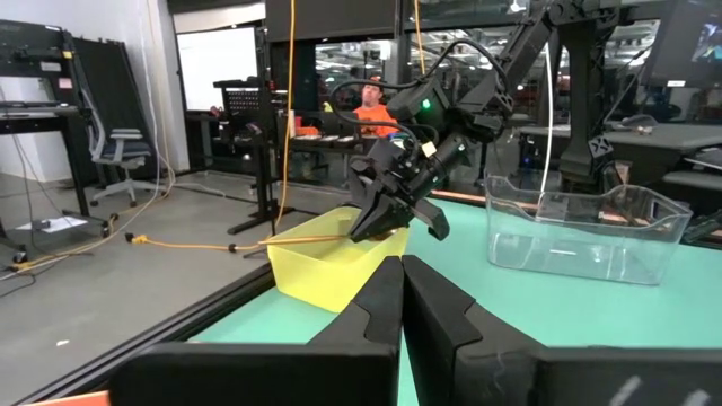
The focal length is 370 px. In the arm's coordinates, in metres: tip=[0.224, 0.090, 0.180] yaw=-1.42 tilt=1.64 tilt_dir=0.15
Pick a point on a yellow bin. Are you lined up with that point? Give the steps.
Yellow bin: at (322, 270)
Spot straight below the gripper: below the picture
Error right in the picture ≈ -0.055 m
Error up in the picture ≈ 0.277 m
Picture right, in the arm's axes = (cos(yaw), sin(yaw)) = (cos(-1.42), sin(-1.42)) = (0.150, -0.989)
Picture up, in the arm's axes = (-sin(yaw), cos(yaw)) = (0.989, 0.150)
Move = error right * picture right + error up * picture up = -0.055 * (0.150, -0.989) + 0.277 * (0.989, 0.150) = (0.266, 0.096) m
Target = tip + move = (0.224, 0.090) + (0.266, 0.096) = (0.490, 0.186) m
Distance to move = sqrt(0.266^2 + 0.096^2) = 0.283 m
Lined up (within 0.02 m)? 0.283 >= 0.02, so no
